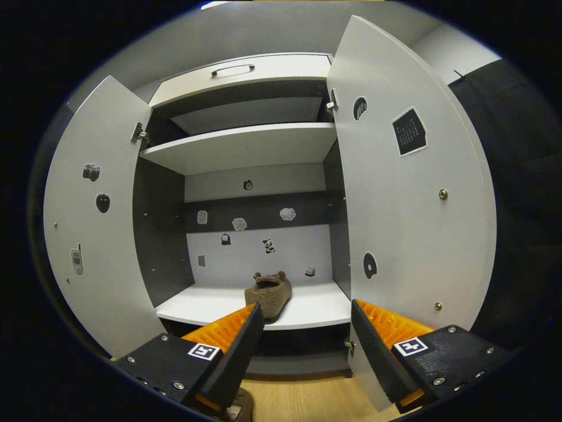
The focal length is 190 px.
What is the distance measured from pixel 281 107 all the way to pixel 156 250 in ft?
2.04

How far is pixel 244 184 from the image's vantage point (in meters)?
0.64

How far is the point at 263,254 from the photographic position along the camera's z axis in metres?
0.62

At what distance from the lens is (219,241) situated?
628 millimetres

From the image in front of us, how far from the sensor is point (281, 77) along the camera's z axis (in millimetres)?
370

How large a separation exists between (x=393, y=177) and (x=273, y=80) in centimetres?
43.1

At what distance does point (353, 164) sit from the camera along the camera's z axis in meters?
0.29

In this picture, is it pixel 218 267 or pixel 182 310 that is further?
pixel 218 267

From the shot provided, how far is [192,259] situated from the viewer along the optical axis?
0.63 m

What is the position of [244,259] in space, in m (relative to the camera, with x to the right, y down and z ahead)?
(-0.128, 0.188, 0.620)

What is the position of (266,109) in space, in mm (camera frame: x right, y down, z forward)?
(-58, -379, 537)

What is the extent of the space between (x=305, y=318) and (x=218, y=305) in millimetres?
245

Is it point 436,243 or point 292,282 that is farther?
point 292,282

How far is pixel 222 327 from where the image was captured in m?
0.10

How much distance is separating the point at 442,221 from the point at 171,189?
66.8cm

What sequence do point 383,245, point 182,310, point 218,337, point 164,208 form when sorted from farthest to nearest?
1. point 164,208
2. point 182,310
3. point 383,245
4. point 218,337

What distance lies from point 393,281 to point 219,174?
2.096 feet

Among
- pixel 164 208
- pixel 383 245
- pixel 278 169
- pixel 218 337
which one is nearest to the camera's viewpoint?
pixel 218 337

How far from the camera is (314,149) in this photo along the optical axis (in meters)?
0.52

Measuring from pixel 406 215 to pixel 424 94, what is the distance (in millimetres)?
132

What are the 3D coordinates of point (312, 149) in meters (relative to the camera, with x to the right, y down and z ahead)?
(0.088, -0.207, 0.517)

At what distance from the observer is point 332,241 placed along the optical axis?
1.835 feet

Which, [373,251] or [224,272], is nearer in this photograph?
[373,251]
